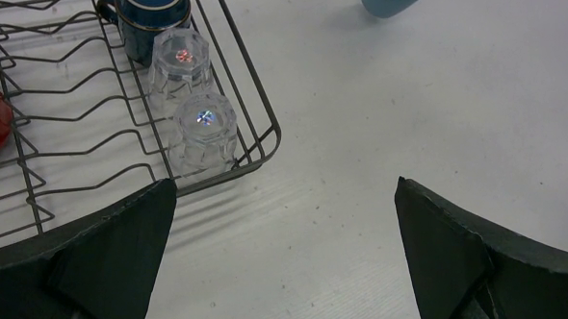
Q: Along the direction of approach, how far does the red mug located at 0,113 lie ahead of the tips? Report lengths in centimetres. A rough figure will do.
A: 14 cm
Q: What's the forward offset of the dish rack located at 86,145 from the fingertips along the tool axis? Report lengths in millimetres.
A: 152 mm
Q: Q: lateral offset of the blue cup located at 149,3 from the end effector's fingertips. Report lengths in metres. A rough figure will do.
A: Left 0.12 m
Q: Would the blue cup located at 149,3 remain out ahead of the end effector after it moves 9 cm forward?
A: Yep
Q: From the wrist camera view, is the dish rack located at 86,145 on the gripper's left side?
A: Yep
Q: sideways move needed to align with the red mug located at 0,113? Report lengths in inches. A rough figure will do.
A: Left 10 in
